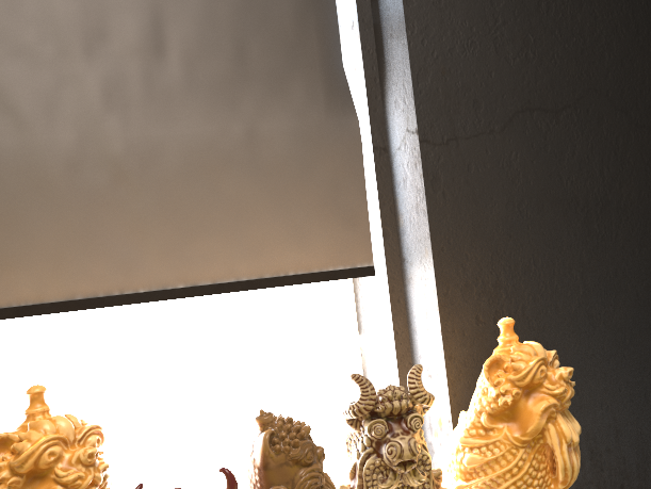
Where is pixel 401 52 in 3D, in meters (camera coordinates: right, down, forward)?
(0.22, -0.55, 2.67)

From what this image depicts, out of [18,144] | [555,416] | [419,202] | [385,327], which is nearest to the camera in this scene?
[555,416]

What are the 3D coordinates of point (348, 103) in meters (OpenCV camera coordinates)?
(0.07, -0.42, 2.80)

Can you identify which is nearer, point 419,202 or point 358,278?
point 419,202

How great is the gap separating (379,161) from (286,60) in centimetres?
41

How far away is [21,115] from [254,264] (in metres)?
0.74

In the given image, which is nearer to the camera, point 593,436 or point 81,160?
point 81,160

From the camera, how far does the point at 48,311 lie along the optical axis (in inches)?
97.2

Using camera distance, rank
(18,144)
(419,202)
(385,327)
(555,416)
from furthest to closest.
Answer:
(385,327)
(419,202)
(18,144)
(555,416)

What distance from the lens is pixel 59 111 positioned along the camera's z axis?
2.50m

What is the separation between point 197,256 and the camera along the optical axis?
8.57 ft

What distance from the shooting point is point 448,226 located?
2.64m

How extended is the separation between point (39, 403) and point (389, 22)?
1.48 m

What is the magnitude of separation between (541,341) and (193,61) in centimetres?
127

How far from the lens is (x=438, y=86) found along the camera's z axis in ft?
8.69

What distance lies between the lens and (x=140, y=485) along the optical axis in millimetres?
1878

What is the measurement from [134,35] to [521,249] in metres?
1.25

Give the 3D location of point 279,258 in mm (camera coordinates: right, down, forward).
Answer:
(-131, 38, 2692)

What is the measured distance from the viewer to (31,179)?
2463mm

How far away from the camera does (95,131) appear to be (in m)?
2.53

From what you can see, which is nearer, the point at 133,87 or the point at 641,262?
the point at 133,87

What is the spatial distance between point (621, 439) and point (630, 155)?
85 centimetres

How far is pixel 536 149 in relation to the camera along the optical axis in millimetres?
2748
